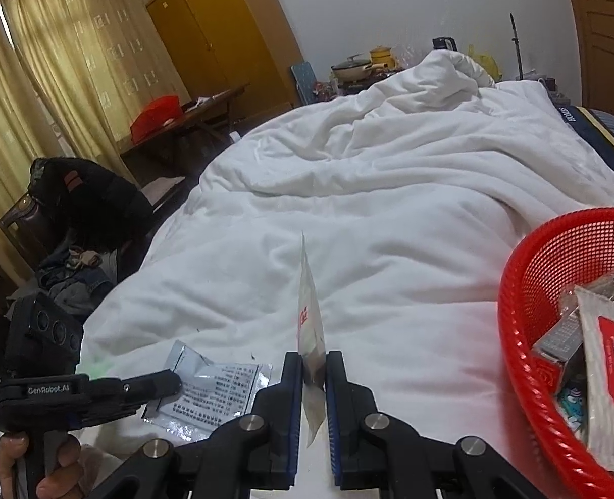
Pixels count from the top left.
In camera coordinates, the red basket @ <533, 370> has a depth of 5 inches.
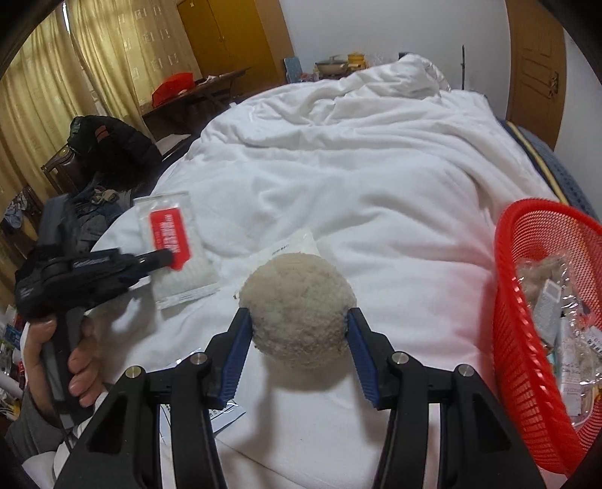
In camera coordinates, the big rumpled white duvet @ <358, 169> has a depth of 10 inches.
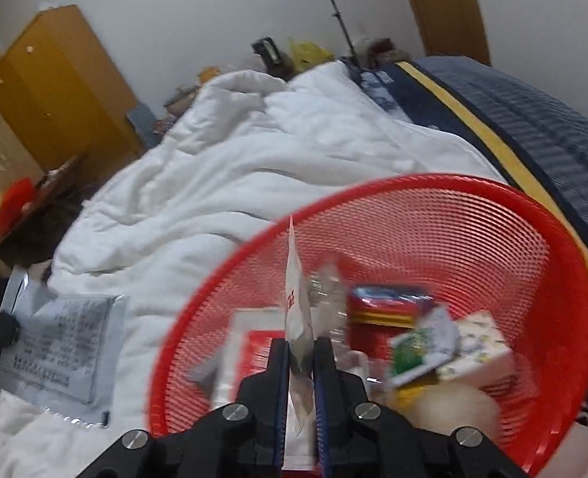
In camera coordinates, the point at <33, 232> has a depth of 71 inches.
